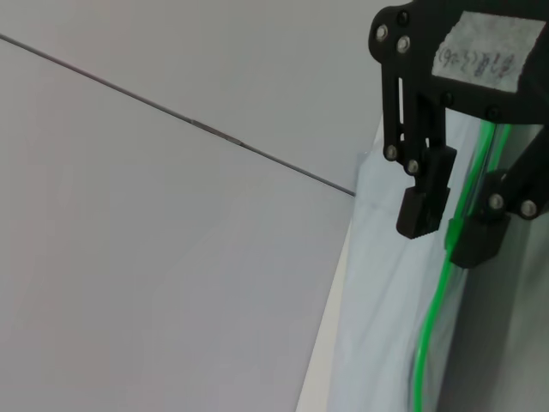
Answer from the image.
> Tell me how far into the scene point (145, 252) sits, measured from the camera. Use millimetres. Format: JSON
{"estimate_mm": 388}
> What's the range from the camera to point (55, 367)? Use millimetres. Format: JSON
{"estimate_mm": 358}
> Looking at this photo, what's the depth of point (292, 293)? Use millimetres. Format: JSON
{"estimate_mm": 419}
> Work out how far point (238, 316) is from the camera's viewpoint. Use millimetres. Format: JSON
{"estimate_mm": 402}
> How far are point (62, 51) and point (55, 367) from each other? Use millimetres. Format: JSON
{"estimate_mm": 230}
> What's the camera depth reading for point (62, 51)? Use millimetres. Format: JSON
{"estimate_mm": 396}
